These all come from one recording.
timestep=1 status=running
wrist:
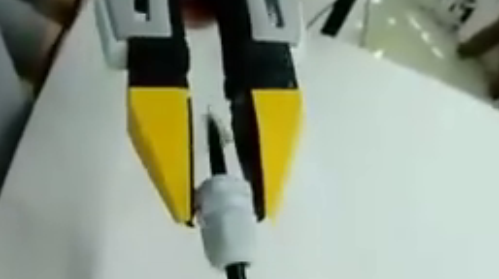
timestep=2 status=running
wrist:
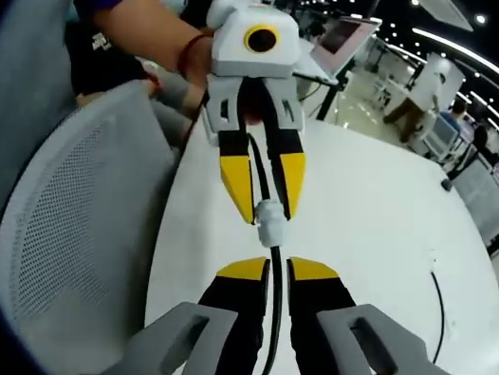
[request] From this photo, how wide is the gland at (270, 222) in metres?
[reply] roughly 0.020 meters
